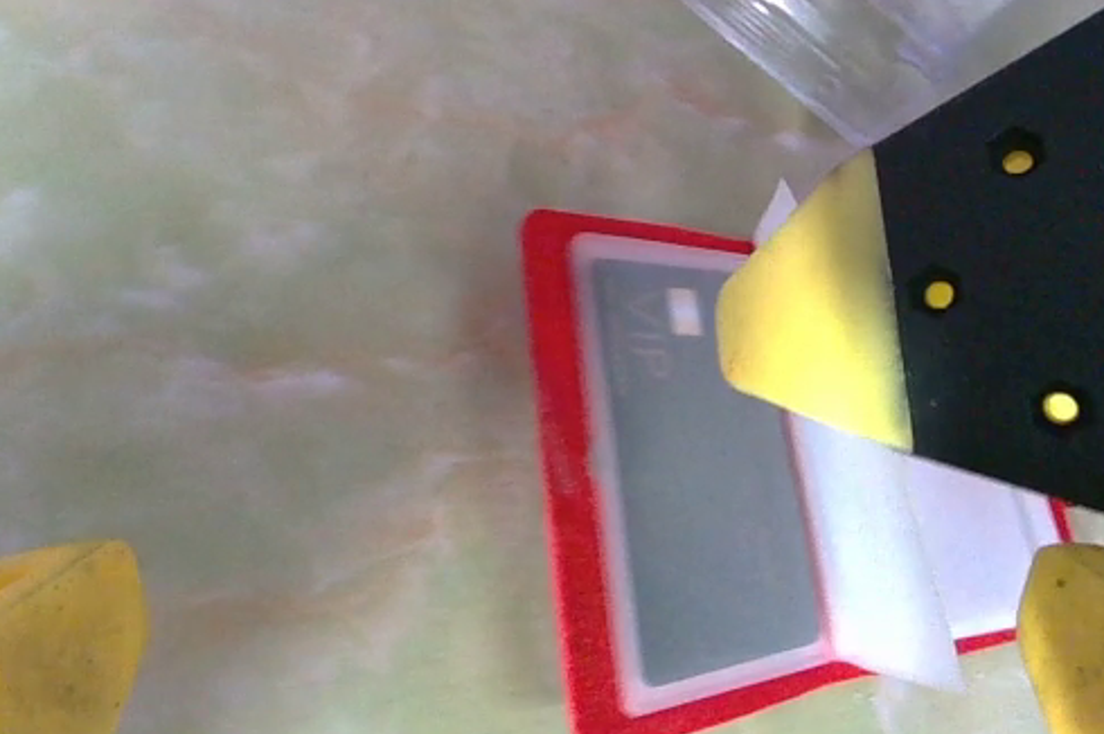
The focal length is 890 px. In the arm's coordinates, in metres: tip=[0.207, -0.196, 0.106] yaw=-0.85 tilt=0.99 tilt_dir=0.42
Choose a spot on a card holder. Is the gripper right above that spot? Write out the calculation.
Card holder: pixel (571, 507)
Going straight down, the gripper lands at: (388, 581)
Offset right in the picture ≈ 0.032 m
Offset up in the picture ≈ 0.014 m
Picture right, in the arm's axes = (cos(yaw), sin(yaw)) = (cos(-0.85), sin(-0.85)) = (0.660, -0.751)
Picture up, in the arm's axes = (-sin(yaw), cos(yaw)) = (0.751, 0.660)
Move = offset right * picture right + offset up * picture up = 0.032 * (0.660, -0.751) + 0.014 * (0.751, 0.660) = (0.032, -0.015) m
Goal = tip + move = (0.207, -0.196) + (0.032, -0.015) = (0.239, -0.211) m
Distance to move = sqrt(0.032^2 + (-0.015)^2) = 0.035 m
Lined up (within 0.02 m)? 0.035 >= 0.02, so no
